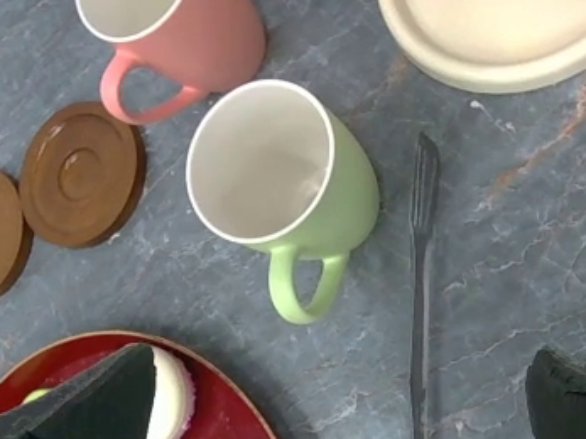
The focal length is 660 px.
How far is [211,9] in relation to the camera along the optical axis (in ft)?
1.285

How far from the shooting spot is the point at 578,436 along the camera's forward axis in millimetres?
112

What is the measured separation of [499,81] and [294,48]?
14.4 centimetres

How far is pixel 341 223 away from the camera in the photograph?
343mm

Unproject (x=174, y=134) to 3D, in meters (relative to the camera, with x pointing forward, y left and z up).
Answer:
(0.484, 0.082, 0.059)

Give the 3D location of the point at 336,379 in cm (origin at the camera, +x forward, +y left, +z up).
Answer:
(39.0, -2.7, -9.6)

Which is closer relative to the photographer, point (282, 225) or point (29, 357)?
point (282, 225)

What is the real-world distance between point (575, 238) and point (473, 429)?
0.118 metres

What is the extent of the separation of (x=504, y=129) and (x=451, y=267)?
0.281ft

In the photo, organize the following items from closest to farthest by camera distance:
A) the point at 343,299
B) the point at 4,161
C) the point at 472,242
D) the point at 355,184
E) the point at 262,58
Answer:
the point at 355,184 < the point at 472,242 < the point at 343,299 < the point at 262,58 < the point at 4,161

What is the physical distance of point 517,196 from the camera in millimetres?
368

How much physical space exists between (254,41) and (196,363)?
211 mm

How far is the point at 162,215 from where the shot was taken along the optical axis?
473 millimetres

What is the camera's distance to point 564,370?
0.399 feet

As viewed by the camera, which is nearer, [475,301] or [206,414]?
[475,301]

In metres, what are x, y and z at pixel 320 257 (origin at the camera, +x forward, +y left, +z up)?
(0.372, -0.016, -0.022)

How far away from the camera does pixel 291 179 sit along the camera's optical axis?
41.4 centimetres

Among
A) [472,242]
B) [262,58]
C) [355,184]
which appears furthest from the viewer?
[262,58]

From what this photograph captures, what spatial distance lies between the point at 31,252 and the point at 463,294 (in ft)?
1.091

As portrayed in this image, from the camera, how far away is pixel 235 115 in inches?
13.73

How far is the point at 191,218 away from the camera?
1.516 ft

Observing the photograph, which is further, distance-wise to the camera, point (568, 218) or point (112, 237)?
point (112, 237)

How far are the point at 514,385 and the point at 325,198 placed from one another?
0.488ft
